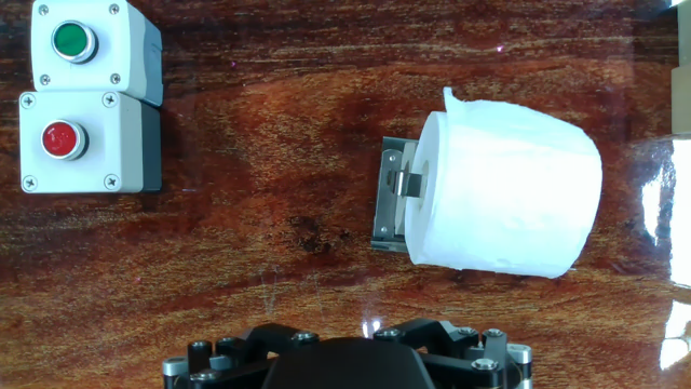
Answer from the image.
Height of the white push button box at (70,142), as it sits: 3.8 inches
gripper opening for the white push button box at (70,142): 2.9 inches
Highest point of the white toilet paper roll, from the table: 4.8 inches
